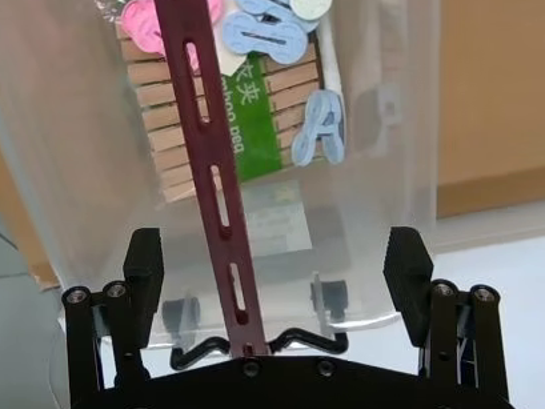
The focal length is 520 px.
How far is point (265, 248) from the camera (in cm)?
32.3
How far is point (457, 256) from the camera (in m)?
0.400
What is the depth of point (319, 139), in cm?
36.6
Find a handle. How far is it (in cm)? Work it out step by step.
Pixel: (211, 156)
Endpoints: (180, 116), (224, 107)
Size in pixels = √((224 - 180)² + (116 - 107)²) = 45 px
Physical size ≈ 1.7 cm
Distance = focal length × physical size / size in pixels = 520 × 1.7 / 45 = 19.6 cm
